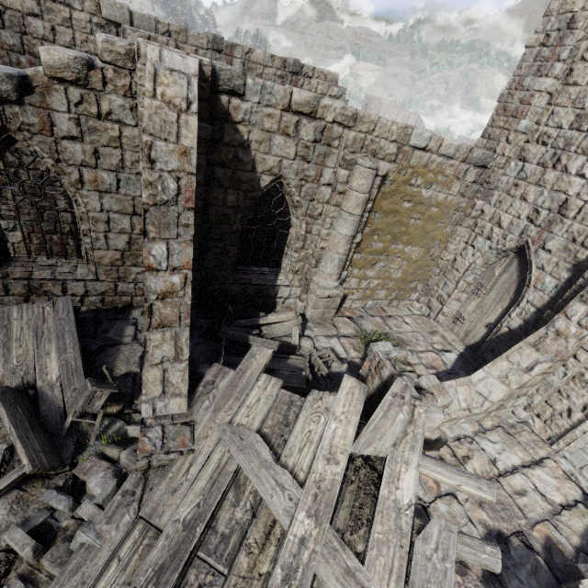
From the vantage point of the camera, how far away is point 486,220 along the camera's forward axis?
32.2 ft

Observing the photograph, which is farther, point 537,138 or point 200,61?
point 537,138

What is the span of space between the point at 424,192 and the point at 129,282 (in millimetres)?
8971

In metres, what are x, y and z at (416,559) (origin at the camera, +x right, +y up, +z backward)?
(1.50, -3.24, -3.58)

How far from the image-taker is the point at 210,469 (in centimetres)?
441

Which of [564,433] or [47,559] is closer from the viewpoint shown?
[47,559]

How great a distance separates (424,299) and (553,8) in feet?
29.6

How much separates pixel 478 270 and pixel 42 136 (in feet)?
40.2

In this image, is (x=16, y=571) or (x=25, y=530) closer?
(x=16, y=571)

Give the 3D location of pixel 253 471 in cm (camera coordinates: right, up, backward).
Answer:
(-60, -262, -434)

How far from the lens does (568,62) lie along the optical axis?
25.3 ft

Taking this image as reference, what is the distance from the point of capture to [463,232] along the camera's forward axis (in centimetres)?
1035

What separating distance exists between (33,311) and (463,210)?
12.4 meters

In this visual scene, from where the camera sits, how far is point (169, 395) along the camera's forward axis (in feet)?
16.5

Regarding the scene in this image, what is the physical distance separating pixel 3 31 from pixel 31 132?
14.1ft

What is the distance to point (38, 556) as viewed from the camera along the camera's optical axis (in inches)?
156

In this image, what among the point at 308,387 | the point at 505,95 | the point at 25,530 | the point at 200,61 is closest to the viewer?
the point at 25,530

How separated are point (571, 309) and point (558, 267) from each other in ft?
4.66

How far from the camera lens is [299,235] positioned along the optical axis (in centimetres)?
870

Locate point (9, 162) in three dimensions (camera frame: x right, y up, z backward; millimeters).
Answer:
(-8274, 3836, -8555)

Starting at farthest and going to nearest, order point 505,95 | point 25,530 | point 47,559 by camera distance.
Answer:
1. point 505,95
2. point 25,530
3. point 47,559

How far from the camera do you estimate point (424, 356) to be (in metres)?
9.74

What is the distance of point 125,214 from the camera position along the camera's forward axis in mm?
6859
